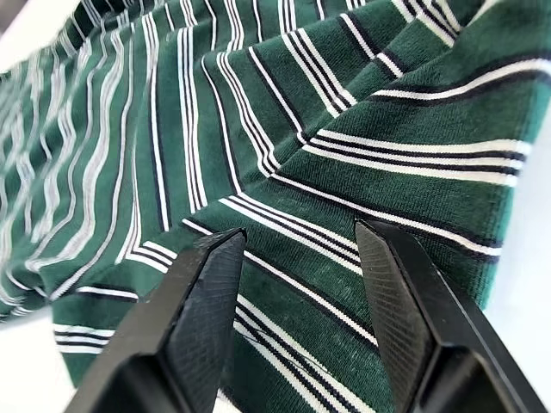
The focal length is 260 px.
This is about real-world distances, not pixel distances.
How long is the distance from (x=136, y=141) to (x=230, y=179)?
0.290 ft

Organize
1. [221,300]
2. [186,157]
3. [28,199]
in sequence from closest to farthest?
[221,300]
[186,157]
[28,199]

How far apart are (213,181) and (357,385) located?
4.43 inches

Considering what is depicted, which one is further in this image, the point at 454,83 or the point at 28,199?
the point at 28,199

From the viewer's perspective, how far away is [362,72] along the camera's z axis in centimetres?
11.4

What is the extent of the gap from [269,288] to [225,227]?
1.43 inches

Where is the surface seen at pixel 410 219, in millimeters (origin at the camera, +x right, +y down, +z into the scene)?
(44, 0, 92)

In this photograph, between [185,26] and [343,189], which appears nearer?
[343,189]

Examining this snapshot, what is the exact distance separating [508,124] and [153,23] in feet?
0.857

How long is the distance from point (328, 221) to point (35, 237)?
21.8 cm

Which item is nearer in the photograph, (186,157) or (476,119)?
(476,119)

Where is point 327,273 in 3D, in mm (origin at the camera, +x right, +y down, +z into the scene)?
(16, 21, 101)

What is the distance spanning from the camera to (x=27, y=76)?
29.7cm

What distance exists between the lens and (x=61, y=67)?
275 mm

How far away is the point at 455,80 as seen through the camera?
0.091 metres

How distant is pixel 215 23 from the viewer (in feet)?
0.589

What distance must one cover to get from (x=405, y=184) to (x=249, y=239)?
6.7 cm

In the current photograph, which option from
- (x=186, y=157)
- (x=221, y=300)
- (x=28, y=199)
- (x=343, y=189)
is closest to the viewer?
(x=221, y=300)

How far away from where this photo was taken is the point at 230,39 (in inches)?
6.71

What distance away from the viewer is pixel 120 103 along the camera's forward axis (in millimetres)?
202

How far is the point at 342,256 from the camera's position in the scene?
10.0cm

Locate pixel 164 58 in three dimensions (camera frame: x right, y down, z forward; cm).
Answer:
(-8.3, -11.2, 17.9)

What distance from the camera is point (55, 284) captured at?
0.507 feet
